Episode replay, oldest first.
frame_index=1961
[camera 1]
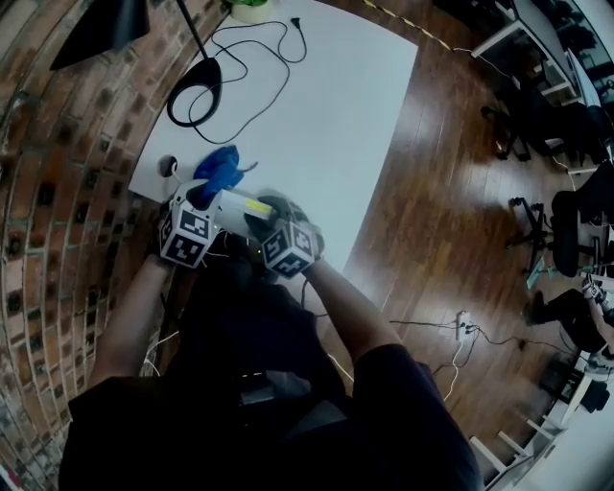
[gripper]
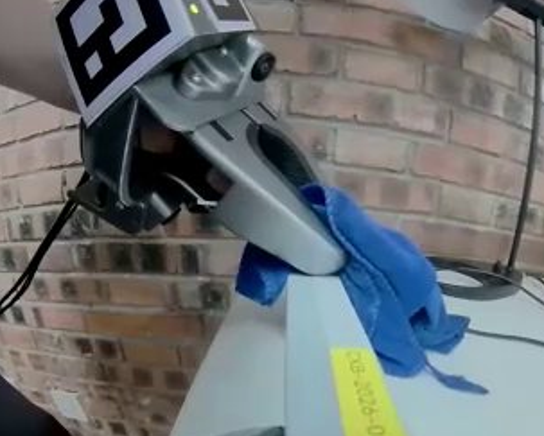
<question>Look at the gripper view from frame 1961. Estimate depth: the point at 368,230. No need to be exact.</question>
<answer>0.14 m</answer>
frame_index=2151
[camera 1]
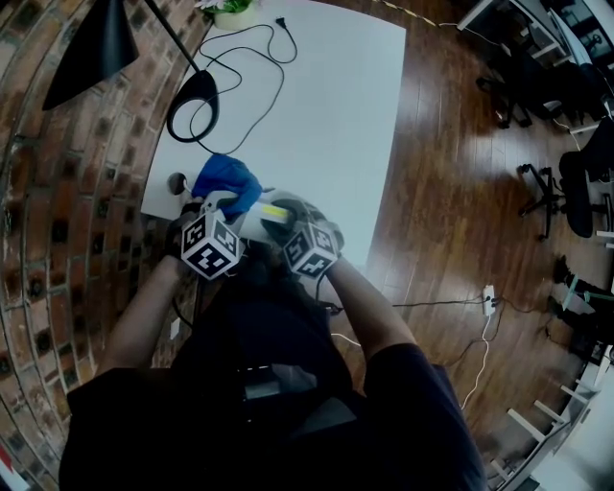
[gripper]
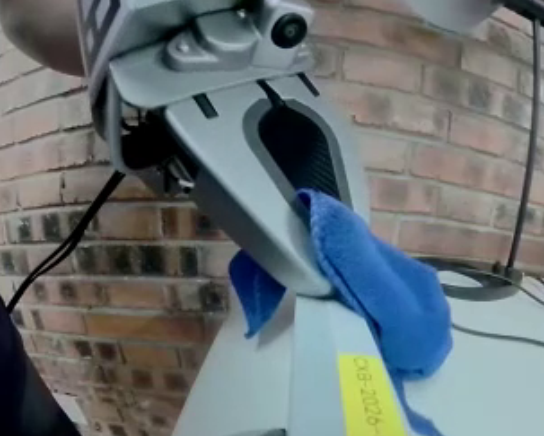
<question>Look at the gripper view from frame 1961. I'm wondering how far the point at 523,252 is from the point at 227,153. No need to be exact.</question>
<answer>0.55 m</answer>
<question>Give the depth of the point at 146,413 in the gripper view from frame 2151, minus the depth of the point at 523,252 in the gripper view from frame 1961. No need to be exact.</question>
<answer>0.12 m</answer>
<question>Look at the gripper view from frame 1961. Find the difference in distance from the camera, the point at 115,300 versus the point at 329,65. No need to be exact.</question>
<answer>0.08 m</answer>
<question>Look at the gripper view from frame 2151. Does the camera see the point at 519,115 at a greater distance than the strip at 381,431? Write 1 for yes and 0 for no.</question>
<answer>1</answer>
